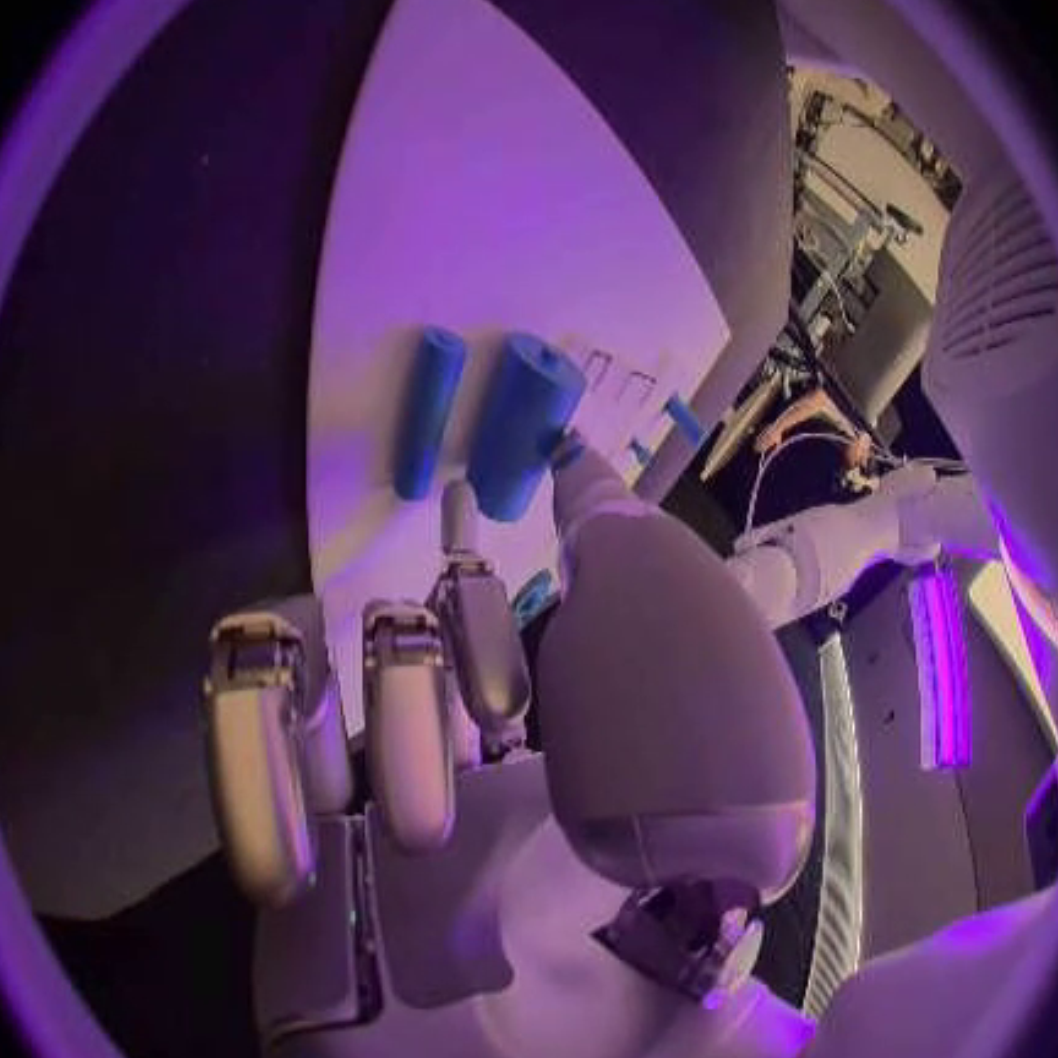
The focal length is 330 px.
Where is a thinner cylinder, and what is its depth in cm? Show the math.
Location: (432, 410)
Opposite edges: (405, 497), (446, 331)
Size in the image = sqrt((446 - 405)**2 + (497 - 331)**2) = 171 px
True size ~ 4.8 cm
Distance from the camera = focal length * true size / size in the image = 330 * 4.8 / 171 = 9.3 cm
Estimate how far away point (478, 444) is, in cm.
13.4
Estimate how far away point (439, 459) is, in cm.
13.3
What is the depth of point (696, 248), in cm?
14.4
